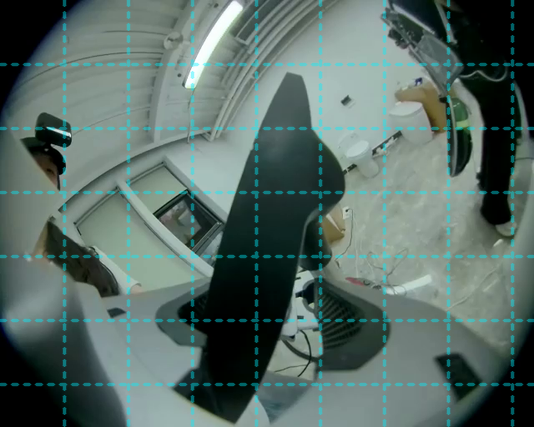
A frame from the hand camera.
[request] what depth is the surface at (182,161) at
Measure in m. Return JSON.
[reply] {"result_m": 1.73}
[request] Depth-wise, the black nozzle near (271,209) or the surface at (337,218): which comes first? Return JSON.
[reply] {"result": "black nozzle near (271,209)"}
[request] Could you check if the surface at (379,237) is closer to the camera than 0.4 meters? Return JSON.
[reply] {"result": false}
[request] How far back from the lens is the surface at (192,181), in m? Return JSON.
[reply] {"result_m": 1.71}
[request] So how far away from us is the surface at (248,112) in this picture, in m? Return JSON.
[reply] {"result_m": 2.04}
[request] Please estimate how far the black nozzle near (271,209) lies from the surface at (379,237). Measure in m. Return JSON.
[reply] {"result_m": 1.26}
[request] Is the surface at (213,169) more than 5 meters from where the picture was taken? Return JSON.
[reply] {"result": false}
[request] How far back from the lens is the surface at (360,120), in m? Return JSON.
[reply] {"result_m": 1.48}
